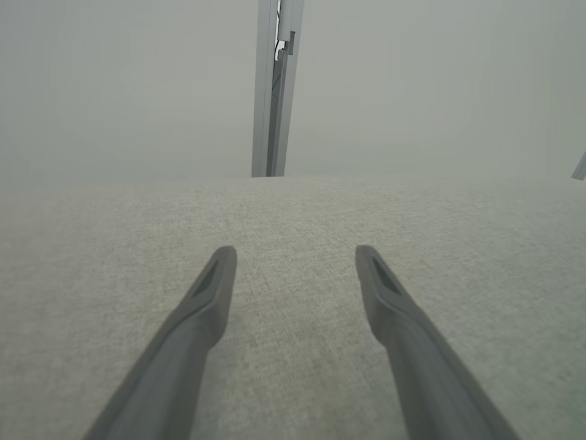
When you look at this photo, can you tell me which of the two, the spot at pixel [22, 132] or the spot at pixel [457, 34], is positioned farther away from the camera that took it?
spot at pixel [457, 34]
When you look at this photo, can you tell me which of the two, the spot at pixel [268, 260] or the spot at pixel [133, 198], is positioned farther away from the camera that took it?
spot at pixel [133, 198]
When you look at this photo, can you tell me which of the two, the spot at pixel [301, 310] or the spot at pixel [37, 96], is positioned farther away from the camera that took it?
spot at pixel [37, 96]
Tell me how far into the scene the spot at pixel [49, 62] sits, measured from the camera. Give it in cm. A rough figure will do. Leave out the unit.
39
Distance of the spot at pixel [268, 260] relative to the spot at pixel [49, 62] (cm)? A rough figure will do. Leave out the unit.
45
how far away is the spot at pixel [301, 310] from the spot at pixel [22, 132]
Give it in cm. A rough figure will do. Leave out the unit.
52
